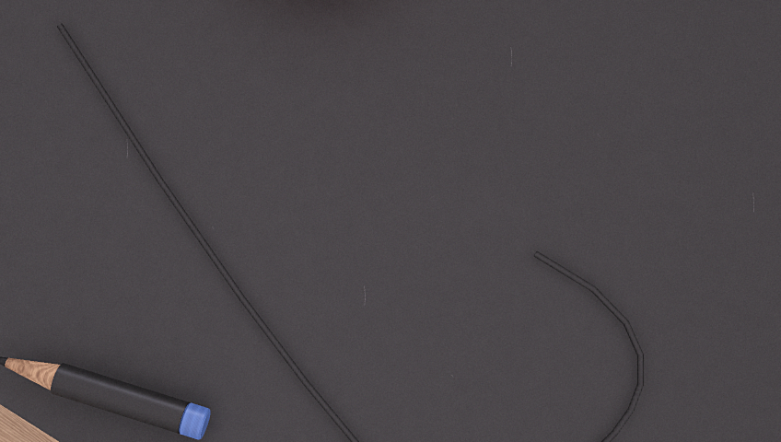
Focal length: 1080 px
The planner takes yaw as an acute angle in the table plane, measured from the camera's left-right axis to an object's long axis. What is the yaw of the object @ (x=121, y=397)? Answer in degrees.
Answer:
17
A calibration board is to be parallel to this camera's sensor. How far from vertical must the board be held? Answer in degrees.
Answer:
87
